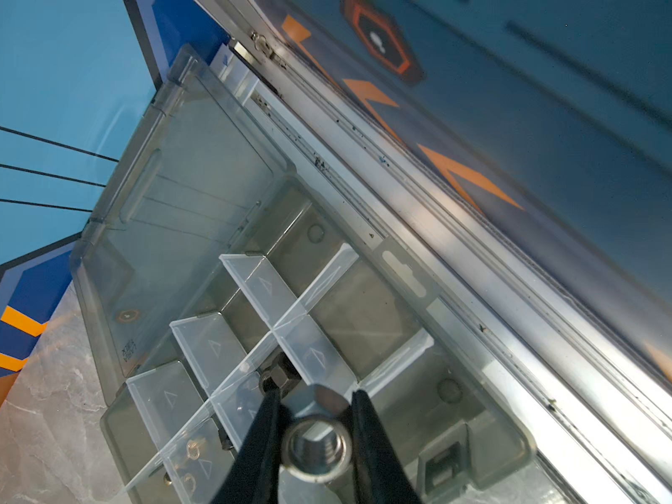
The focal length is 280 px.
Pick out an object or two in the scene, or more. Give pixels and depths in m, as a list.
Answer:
- silver nut (317, 447): 0.079 m
- containers (380, 305): 0.215 m
- black screw (277, 377): 0.218 m

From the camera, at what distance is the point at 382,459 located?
0.06 m

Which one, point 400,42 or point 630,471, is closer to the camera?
point 400,42

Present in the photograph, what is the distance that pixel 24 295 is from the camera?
1.105 ft

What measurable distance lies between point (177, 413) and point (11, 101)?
0.931 ft

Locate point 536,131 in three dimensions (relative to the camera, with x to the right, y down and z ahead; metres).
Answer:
(0.057, -0.033, 0.085)

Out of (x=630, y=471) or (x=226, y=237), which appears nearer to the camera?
(x=630, y=471)

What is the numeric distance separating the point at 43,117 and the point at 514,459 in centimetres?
41.6

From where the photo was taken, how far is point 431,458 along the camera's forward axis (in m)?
0.19

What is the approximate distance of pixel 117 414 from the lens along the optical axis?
26.7cm

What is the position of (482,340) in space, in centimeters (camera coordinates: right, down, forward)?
(10.5, 6.0, 21.4)

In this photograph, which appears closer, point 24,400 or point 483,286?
point 483,286

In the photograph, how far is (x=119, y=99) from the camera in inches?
10.57

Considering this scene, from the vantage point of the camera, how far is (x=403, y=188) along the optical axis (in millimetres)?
258

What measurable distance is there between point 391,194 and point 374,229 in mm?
44

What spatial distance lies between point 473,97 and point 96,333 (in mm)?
412

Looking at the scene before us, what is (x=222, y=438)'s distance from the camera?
10.22 inches

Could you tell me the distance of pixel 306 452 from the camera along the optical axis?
75 millimetres
